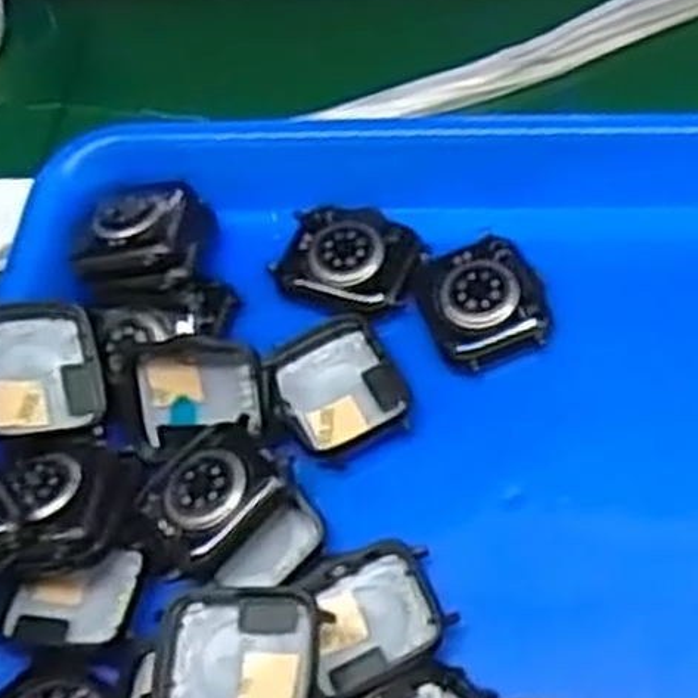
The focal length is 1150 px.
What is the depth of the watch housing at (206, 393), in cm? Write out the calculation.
Edges: (136, 393), (262, 393)
Real size ≈ 3.8 cm
Size in the image = 262 − 136 = 126 px
Depth = focal length × real size ÷ size in the image = 1150 × 3.8 ÷ 126 = 34.7 cm
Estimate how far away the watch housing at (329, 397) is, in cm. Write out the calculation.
Edges: (277, 420), (393, 358)
Real size ≈ 4.1 cm
Size in the image = √((393 − 277)² + (420 − 358)²) = 132 px
Depth = focal length × real size ÷ size in the image = 1150 × 4.1 ÷ 132 = 35.7 cm
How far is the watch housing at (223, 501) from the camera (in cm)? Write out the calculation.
Edges: (261, 444), (154, 552)
Real size ≈ 4.3 cm
Size in the image = √((261 − 154)² + (552 − 444)²) = 152 px
Depth = focal length × real size ÷ size in the image = 1150 × 4.3 ÷ 152 = 32.5 cm
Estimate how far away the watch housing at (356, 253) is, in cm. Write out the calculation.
Edges: (274, 263), (421, 263)
Real size ≈ 4.8 cm
Size in the image = 421 − 274 = 147 px
Depth = focal length × real size ÷ size in the image = 1150 × 4.8 ÷ 147 = 37.6 cm
